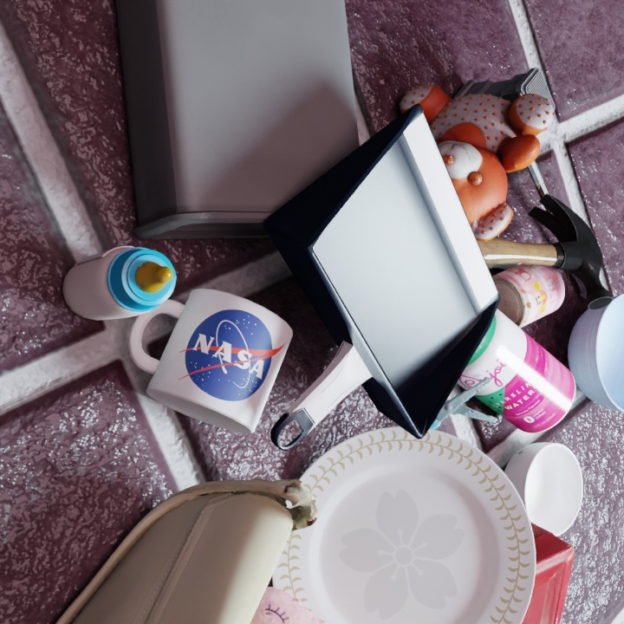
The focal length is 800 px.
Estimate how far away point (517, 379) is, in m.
0.822
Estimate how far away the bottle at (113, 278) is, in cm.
57.5
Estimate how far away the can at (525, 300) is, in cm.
90.7
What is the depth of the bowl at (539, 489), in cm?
91.8
